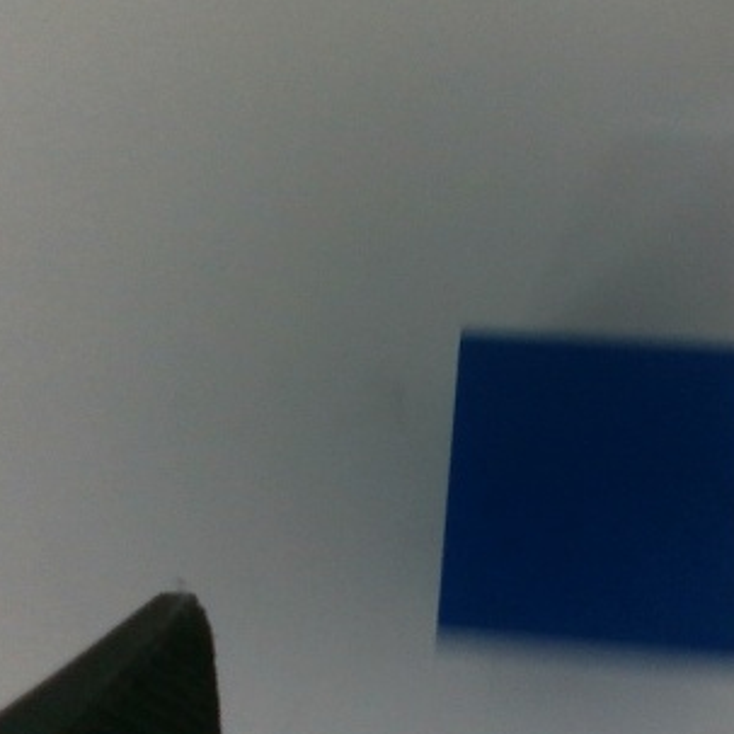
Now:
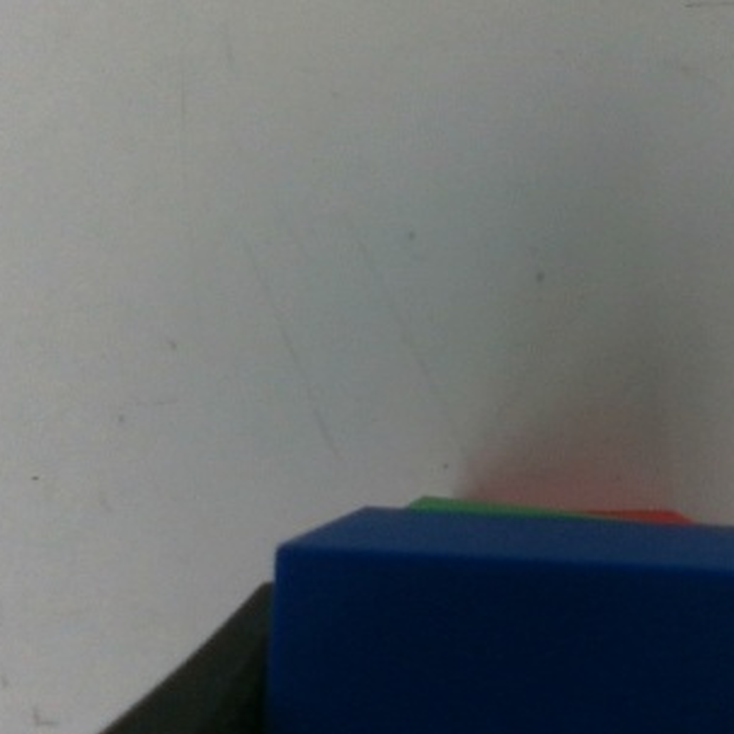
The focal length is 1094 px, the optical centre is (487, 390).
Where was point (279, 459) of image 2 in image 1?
out of view
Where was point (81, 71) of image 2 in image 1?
out of view
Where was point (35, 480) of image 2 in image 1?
out of view
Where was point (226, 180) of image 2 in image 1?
out of view
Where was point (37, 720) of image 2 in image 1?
out of view
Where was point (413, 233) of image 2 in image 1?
out of view
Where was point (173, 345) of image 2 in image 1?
out of view
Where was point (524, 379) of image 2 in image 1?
out of view
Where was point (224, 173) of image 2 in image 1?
out of view
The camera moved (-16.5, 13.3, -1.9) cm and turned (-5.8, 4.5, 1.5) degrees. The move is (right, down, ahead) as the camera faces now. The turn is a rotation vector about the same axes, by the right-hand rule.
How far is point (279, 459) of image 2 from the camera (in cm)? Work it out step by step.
Same point in image 1: out of view, so can't triangulate
Depth by eye ≈ 24.6 cm
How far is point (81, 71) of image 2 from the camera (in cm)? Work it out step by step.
Same point in image 1: out of view, so can't triangulate
Depth by eye ≈ 24.7 cm
